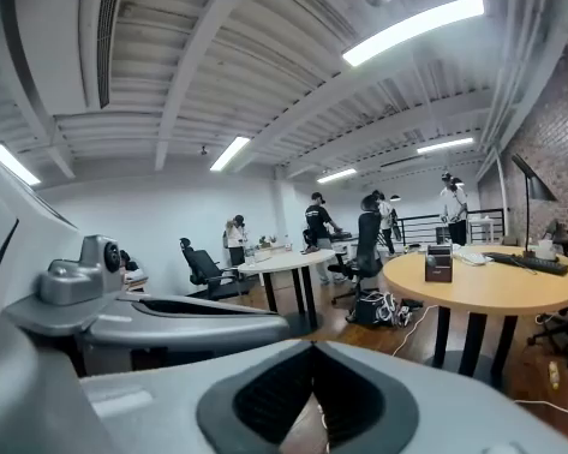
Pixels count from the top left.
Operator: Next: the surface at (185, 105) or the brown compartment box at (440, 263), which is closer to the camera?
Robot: The brown compartment box at (440, 263)
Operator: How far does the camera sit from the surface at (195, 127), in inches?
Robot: 115.0 inches
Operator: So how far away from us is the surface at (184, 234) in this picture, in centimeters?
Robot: 364.2 centimeters
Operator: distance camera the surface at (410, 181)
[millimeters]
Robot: 4373 millimeters
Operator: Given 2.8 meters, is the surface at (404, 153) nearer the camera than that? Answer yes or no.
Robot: No
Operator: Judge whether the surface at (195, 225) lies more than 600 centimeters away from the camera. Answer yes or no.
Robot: No
